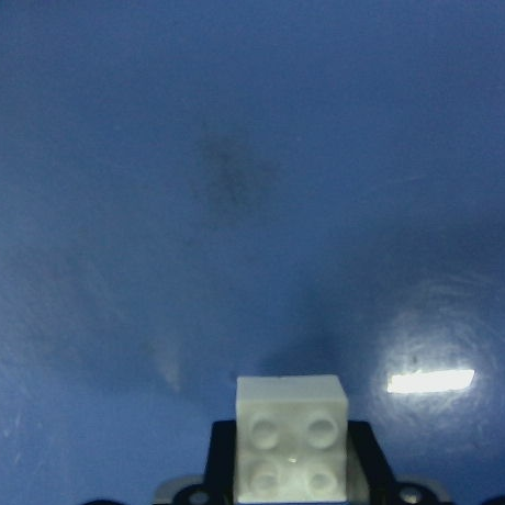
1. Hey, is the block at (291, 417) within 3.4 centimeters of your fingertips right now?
yes
